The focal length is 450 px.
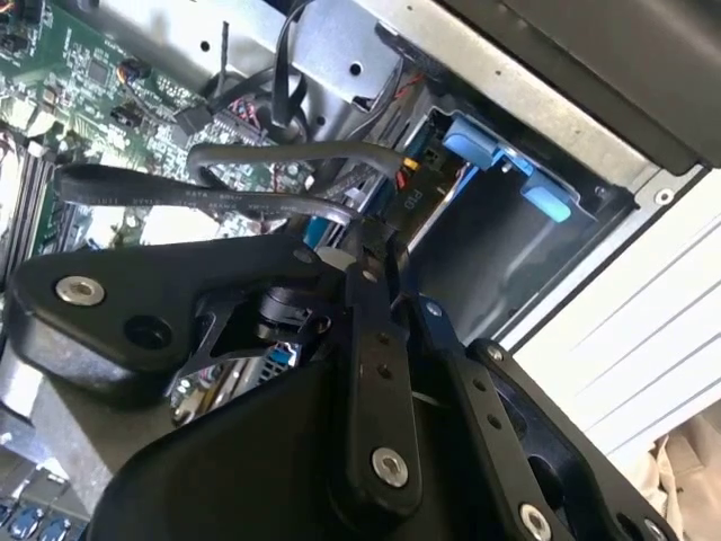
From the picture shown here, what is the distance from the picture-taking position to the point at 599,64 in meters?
0.11

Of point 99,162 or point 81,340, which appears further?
point 99,162

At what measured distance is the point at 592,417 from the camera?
1.297ft

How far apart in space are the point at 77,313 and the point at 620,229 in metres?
0.14

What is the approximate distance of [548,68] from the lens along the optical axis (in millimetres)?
116

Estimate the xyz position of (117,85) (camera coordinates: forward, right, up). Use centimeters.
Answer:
(27.5, -15.0, 11.5)

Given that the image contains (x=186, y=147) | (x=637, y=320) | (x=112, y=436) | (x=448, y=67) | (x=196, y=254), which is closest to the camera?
(x=112, y=436)

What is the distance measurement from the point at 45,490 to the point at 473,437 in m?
0.37

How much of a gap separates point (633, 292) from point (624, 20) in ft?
0.89

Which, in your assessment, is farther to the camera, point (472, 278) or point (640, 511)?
point (472, 278)

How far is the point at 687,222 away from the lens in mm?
299

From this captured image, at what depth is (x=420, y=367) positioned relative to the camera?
0.10 metres

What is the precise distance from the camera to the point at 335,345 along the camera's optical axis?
0.310 ft

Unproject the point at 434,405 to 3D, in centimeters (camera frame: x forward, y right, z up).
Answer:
(9.0, 1.5, -2.7)

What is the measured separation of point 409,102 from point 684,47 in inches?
3.81

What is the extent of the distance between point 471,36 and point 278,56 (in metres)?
0.09

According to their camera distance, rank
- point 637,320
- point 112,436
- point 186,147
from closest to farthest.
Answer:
point 112,436 → point 186,147 → point 637,320

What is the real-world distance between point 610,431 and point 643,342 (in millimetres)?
103

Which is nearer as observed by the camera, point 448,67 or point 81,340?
point 81,340

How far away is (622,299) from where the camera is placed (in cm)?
33.3

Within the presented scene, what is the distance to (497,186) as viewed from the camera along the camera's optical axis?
0.24 m

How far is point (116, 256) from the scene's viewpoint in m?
0.08

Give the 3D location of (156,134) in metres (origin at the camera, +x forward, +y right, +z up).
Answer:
(0.286, -0.131, 0.087)
